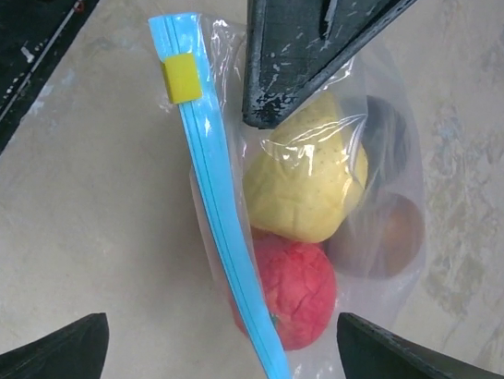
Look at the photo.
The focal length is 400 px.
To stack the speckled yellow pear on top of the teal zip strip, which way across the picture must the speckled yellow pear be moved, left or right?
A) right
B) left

B

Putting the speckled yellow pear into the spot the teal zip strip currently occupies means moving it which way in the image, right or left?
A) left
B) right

A

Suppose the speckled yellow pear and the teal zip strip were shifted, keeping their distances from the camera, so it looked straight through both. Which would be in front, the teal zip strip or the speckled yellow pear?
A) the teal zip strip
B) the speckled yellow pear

A

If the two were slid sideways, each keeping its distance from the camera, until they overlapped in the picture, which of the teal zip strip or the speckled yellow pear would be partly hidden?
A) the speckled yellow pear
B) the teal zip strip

A

